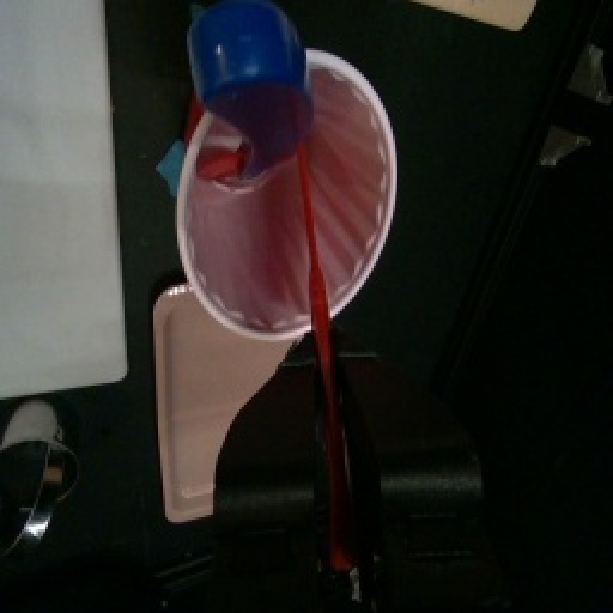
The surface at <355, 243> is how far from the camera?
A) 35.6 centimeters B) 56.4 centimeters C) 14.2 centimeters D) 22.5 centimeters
D
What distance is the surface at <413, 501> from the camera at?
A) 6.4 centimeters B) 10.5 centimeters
A
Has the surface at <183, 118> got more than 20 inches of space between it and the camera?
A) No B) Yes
A
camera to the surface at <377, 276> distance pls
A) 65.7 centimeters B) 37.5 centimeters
B
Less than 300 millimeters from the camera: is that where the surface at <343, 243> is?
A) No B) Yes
B
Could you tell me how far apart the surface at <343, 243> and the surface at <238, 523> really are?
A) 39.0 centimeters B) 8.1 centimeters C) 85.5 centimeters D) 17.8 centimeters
D
